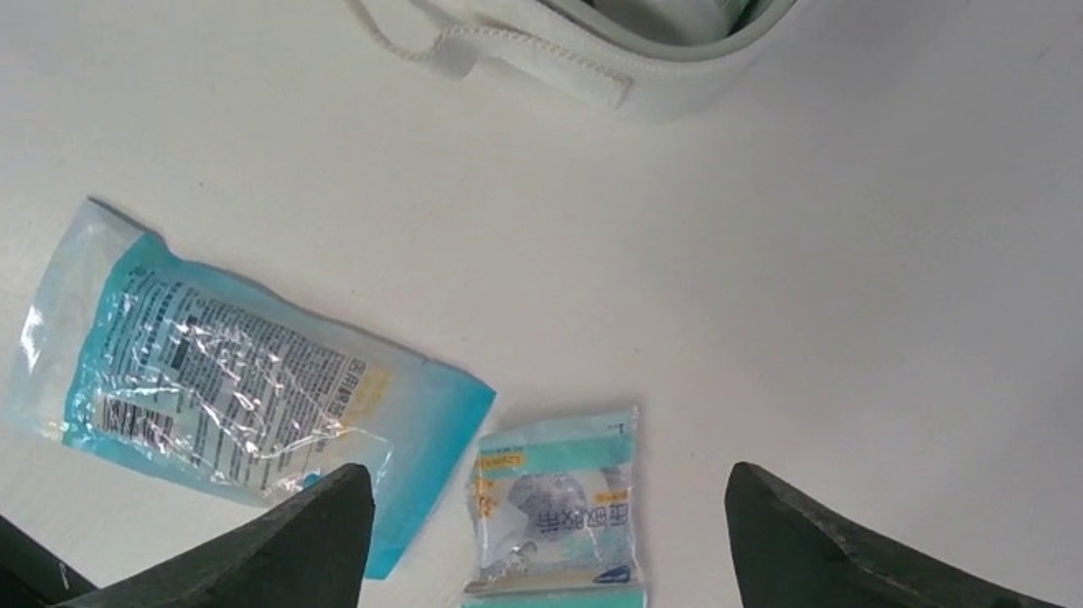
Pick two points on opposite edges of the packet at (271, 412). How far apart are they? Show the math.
Physical span ≈ 17.1 cm
Edges: (33, 302), (438, 490)
Span in the image = √((438 - 33)² + (490 - 302)²) = 447 px
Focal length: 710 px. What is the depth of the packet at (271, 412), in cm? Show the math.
Distance = focal length · physical span / span in the image = 710 · 17.1 / 447 = 27.2 cm
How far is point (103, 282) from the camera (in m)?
0.26
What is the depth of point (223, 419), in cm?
27.2
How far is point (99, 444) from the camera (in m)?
0.28
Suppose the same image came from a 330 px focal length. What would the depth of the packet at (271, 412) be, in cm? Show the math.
Distance = focal length · physical span / span in the image = 330 · 17.1 / 447 = 12.6 cm
